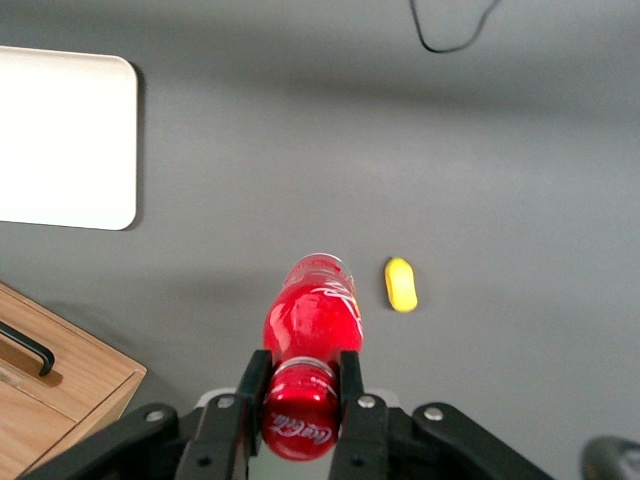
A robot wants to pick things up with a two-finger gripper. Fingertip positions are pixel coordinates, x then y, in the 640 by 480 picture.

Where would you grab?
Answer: [[380, 286], [417, 280]]

